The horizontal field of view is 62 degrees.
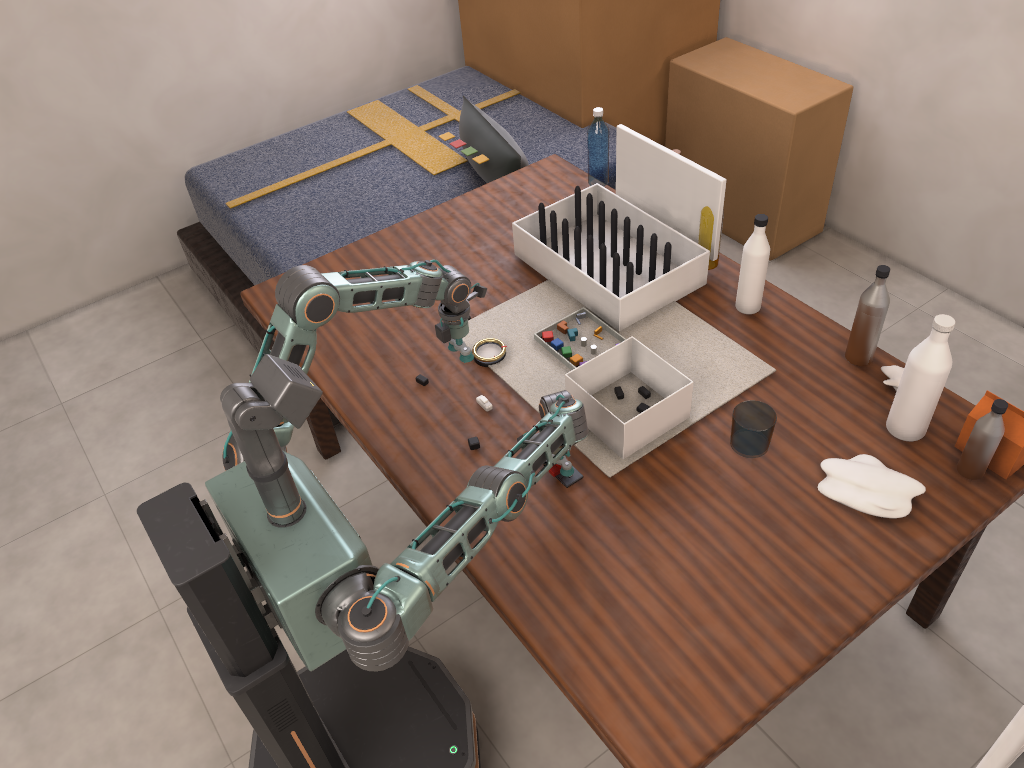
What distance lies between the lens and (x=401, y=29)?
409.1cm

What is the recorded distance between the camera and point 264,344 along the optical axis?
63.69 inches

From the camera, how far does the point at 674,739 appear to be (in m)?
1.557

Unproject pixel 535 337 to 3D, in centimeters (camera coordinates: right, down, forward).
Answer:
(6.5, -12.9, 235.9)

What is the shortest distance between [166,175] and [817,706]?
333.4 cm

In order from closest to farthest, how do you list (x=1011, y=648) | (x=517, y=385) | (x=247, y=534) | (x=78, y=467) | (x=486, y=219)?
(x=247, y=534)
(x=517, y=385)
(x=1011, y=648)
(x=486, y=219)
(x=78, y=467)

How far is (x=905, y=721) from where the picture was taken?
2282 mm

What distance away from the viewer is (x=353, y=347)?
241.5 centimetres

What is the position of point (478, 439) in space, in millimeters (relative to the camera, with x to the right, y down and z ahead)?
(-83, 137, 2102)

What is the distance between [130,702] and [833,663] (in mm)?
2032

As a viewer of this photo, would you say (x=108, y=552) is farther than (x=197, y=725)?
Yes

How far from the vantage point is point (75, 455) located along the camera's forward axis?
3221 millimetres

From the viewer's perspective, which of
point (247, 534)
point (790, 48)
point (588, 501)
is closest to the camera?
point (247, 534)

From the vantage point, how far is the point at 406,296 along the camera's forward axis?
1.695 m

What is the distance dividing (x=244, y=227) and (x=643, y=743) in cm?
252.9

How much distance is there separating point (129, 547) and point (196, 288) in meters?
1.456

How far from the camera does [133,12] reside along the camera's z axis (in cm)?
337.1

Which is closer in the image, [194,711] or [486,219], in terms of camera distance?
[194,711]

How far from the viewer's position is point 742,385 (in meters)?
2.183

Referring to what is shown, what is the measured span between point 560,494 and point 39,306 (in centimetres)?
291.4

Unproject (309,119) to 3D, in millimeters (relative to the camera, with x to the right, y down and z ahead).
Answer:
(-967, -1263, 4061)

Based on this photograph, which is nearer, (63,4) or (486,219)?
(486,219)

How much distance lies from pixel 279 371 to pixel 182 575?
347 millimetres
